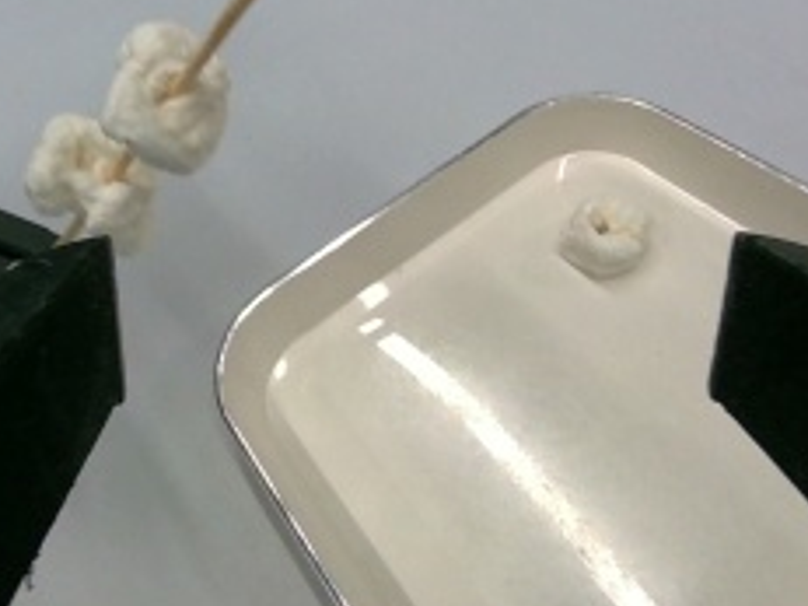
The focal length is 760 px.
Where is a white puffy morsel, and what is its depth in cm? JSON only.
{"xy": [603, 232], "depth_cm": 20.7}
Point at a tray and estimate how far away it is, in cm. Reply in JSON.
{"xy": [522, 495], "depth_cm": 17.3}
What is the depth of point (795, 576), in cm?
14.9
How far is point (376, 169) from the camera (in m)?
0.26
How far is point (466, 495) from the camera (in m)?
0.18
